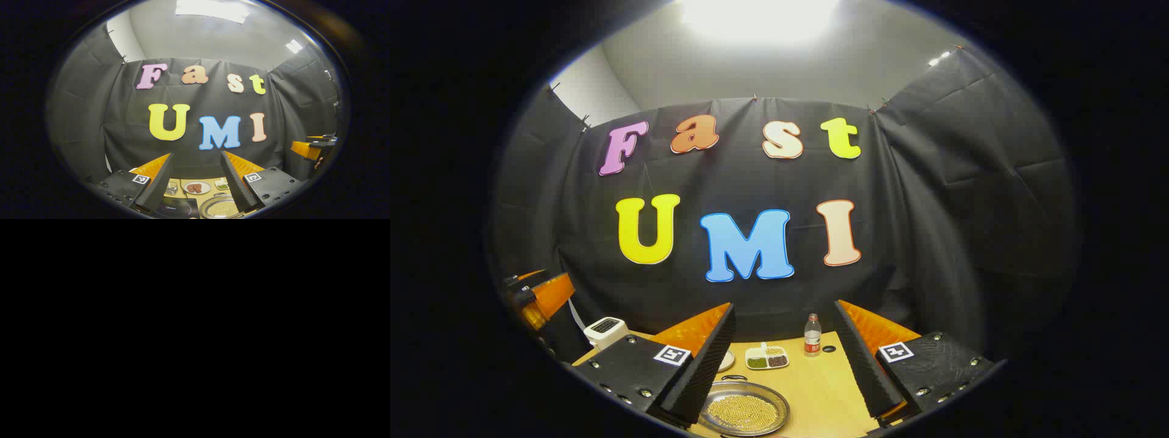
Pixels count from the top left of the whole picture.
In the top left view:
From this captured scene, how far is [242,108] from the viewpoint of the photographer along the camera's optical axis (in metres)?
0.891

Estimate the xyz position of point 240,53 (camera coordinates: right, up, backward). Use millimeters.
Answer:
(1170, 1657, -1897)

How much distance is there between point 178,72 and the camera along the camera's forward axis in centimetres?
101.1

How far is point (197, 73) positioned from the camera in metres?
1.015

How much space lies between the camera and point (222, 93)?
932 mm

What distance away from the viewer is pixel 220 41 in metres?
1.691

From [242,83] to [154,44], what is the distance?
99.60 inches

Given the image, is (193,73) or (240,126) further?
(193,73)

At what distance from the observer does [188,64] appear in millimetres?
1076

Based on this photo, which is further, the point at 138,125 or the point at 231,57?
the point at 231,57

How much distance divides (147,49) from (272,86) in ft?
10.253

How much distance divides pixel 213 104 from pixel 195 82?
33.1cm

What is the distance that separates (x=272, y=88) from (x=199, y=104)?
41.99 inches

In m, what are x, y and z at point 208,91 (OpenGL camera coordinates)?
(0.136, 0.211, -0.932)

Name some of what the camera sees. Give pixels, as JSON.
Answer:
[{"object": "black induction cooktop", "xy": [178, 209]}, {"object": "shallow metal pot", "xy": [220, 208]}, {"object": "wooden table", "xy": [209, 194]}, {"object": "small glass container", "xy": [172, 188]}]

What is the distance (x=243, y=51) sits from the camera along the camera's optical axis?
1.787 m

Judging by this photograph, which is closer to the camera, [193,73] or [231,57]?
[193,73]

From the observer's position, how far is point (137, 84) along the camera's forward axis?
889mm
